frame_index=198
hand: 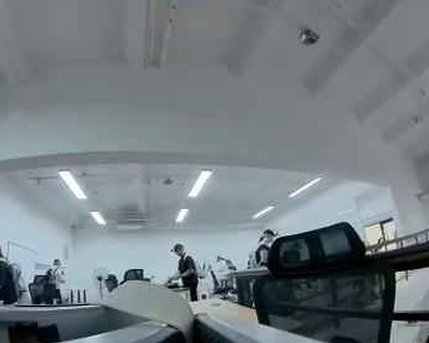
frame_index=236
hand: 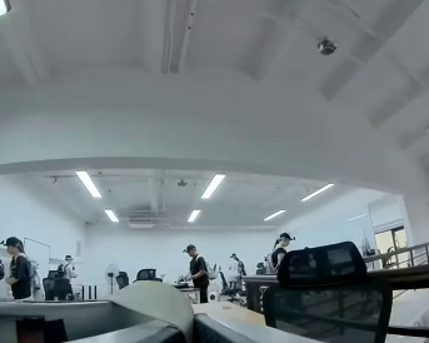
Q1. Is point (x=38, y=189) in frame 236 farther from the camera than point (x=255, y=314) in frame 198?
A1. yes

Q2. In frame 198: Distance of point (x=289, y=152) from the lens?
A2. 7.9 ft

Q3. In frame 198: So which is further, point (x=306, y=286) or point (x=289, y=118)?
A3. point (x=289, y=118)

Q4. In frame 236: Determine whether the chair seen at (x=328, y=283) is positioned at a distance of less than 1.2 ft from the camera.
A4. no

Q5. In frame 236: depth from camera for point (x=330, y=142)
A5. 9.1 ft

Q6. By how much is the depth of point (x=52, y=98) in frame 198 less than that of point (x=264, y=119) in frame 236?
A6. 2.5 ft

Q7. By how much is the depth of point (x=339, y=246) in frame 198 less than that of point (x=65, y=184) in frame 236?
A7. 10.8 ft

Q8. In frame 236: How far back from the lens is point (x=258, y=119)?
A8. 8.0 ft

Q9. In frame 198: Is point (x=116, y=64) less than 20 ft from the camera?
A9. yes

